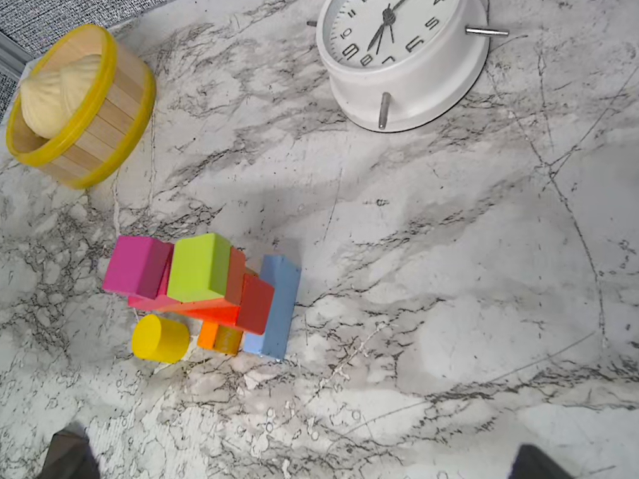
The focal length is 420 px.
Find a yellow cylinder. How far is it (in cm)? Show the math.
Pixel: (161, 337)
Opposite edges: (133, 333), (188, 344)
Apparent size = √((188 − 133)² + (344 − 333)²) = 56 px
Real size ≈ 4.0 cm
Depth = focal length × real size / apparent size = 420 × 4.0 / 56 = 30.0 cm
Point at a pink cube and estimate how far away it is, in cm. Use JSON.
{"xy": [140, 258], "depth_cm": 22.7}
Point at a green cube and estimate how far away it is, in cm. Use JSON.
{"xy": [203, 253], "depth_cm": 22.7}
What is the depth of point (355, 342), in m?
0.262
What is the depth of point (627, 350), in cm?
19.7
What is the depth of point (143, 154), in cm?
44.7
